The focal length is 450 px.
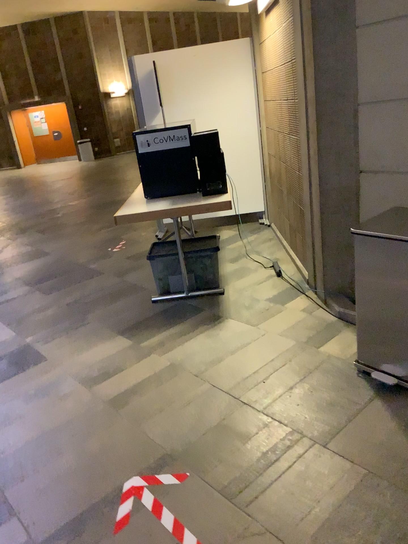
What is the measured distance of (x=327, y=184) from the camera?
284 cm

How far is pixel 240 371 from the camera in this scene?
8.06 ft

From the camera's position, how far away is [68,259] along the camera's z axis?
191 inches

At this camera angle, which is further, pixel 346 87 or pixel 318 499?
pixel 346 87

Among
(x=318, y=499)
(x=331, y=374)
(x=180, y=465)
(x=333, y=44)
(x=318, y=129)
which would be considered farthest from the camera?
(x=318, y=129)

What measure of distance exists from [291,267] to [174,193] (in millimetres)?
1158

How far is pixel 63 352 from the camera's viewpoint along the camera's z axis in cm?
294

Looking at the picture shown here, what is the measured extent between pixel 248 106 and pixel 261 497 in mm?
4123

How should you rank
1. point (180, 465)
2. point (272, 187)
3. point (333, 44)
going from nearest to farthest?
point (180, 465), point (333, 44), point (272, 187)

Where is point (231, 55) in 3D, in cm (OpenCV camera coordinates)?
(30, -219, 469)

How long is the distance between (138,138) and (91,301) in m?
1.36

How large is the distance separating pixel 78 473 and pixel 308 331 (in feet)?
5.01

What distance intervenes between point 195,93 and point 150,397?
3531 mm

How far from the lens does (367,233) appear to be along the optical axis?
2.06m

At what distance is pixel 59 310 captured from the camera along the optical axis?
3629mm

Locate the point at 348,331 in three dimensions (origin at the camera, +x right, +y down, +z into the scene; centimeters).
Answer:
(87, 39, 269)

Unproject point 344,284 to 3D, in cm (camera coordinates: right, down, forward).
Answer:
(92, 12, 294)

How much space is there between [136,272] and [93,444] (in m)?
2.29

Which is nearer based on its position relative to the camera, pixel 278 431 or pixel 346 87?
pixel 278 431

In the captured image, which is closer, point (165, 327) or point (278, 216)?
point (165, 327)

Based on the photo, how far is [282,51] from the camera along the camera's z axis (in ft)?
10.6

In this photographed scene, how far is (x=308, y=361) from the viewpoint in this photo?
247 centimetres

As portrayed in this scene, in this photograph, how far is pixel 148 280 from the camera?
3.97 m
